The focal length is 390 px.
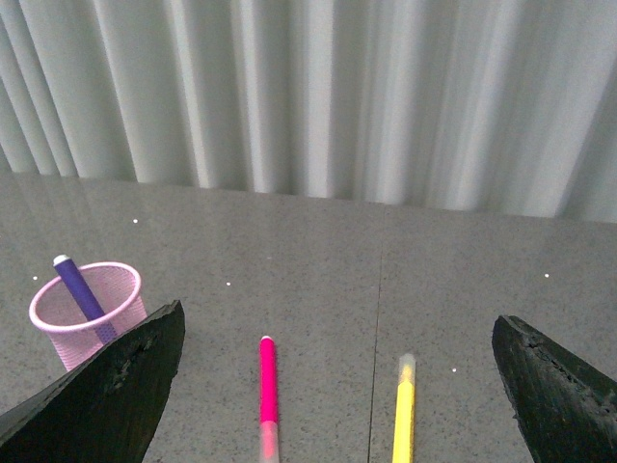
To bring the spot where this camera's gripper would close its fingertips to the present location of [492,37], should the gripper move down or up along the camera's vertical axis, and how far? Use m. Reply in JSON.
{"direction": "up", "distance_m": 0.301}

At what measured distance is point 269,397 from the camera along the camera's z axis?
0.332m

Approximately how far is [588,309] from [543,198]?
0.238m

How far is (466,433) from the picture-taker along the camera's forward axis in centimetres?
31.5

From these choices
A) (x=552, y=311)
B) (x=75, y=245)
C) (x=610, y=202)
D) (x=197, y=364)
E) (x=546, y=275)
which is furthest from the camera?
(x=610, y=202)

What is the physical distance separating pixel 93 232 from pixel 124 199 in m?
0.115

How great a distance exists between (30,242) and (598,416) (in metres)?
0.687

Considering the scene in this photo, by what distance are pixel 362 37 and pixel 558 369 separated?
0.610m

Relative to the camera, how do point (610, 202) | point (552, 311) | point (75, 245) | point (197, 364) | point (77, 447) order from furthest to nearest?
point (610, 202) → point (75, 245) → point (552, 311) → point (197, 364) → point (77, 447)

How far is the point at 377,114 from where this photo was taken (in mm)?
640

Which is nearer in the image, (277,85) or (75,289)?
(75,289)

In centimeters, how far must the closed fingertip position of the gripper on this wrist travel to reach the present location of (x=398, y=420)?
26.0

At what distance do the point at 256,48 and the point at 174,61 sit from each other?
0.552 ft

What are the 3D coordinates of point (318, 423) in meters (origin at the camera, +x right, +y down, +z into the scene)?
(0.009, 0.159, 0.322)

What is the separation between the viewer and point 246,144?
72.6 cm

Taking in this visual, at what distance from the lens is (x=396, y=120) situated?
2.020ft

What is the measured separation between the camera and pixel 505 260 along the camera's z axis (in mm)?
528

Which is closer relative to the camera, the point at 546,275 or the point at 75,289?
the point at 75,289

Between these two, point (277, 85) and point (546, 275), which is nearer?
point (546, 275)

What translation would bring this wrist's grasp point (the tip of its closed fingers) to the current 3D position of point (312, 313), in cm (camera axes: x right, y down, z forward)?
(-0.3, 6.5, 33.7)

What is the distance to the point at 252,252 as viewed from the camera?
54.5cm

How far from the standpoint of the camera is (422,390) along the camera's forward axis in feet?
1.148

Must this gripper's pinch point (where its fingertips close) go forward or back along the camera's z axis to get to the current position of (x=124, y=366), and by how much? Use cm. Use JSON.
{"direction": "back", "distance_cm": 2.6}

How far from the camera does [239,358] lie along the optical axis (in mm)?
381

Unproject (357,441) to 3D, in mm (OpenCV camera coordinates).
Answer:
(40, 167, 310)

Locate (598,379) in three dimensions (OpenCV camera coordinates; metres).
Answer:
(0.056, 0.028, 0.074)

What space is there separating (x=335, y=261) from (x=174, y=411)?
271 mm
